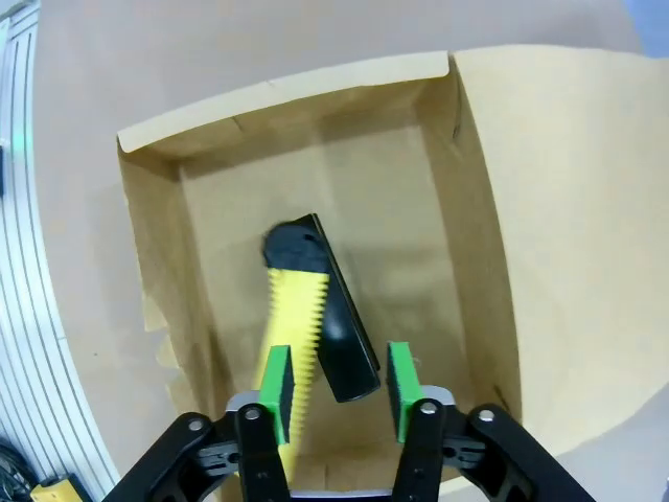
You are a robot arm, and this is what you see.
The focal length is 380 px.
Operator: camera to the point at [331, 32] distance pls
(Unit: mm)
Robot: 251 millimetres.
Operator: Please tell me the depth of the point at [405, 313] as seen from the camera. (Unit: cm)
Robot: 26.2 centimetres.
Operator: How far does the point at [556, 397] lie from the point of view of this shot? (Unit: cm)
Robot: 18.2 centimetres.
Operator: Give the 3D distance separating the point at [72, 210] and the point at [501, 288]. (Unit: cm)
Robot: 31.4 centimetres.
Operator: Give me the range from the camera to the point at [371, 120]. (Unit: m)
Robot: 0.253 metres.
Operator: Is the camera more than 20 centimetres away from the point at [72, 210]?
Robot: Yep.
